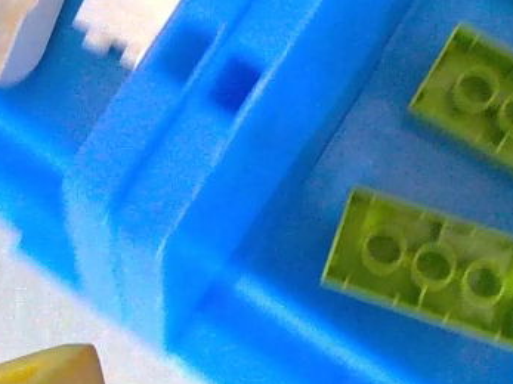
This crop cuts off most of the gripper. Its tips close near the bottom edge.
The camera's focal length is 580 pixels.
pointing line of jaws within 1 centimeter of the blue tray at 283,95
No.
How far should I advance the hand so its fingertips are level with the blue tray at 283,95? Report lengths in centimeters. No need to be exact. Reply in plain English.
The remaining forward travel before the fingers are even with the blue tray at 283,95 is 4 centimeters.
